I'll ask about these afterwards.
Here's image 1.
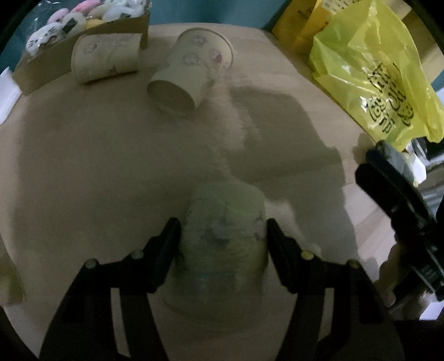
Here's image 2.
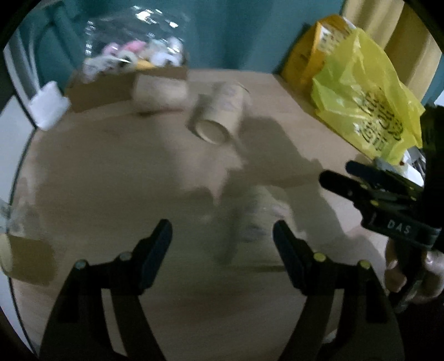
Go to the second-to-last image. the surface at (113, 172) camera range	133mm
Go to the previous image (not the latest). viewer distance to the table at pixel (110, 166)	134mm
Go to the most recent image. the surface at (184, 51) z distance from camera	271mm
